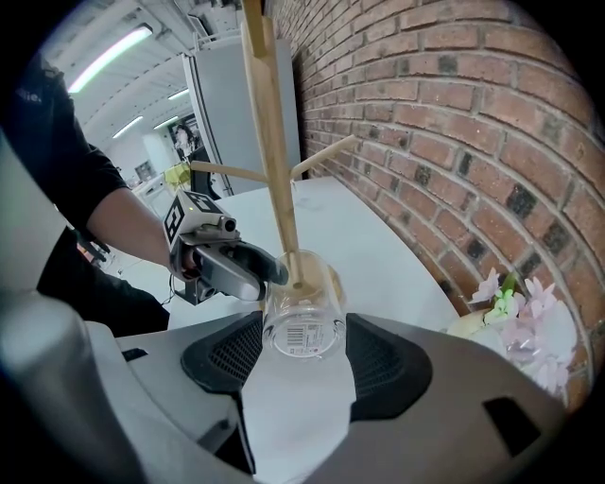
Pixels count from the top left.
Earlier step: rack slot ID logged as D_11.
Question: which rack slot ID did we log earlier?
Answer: D_11

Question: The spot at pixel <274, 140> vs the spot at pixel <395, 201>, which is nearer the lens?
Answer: the spot at pixel <274, 140>

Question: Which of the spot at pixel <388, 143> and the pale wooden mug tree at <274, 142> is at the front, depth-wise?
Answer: the pale wooden mug tree at <274, 142>

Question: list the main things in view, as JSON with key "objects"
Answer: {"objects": ["clear glass or cup", "wooden rack with pegs", "white table", "brick wall", "pink, white and green flowers", "person's arm", "gripper device with black and white marker", "ceiling lights"]}

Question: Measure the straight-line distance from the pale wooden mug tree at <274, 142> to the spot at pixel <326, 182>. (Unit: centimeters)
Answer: 57.0cm

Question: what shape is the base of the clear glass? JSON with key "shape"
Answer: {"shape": "round"}

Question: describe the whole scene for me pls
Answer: Wrist view over a white table next to a brick wall, with a clear glass held between the black gripper pads in front of a wooden rack with pegs. A person in dark clothes on the left has a second gripper device by the glass. There are pink flowers on the right and ceiling lights in the background.

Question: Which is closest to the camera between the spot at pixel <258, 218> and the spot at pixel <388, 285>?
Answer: the spot at pixel <388, 285>

